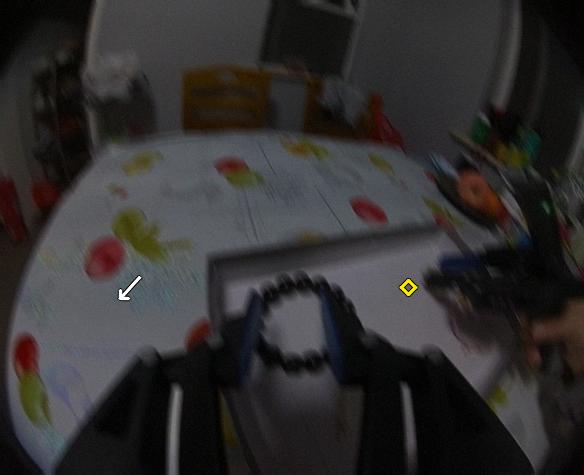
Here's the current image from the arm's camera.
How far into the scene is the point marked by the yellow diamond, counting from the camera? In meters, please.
0.209 metres
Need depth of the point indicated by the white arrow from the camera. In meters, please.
0.145 metres
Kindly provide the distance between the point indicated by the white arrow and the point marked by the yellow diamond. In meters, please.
0.274 metres
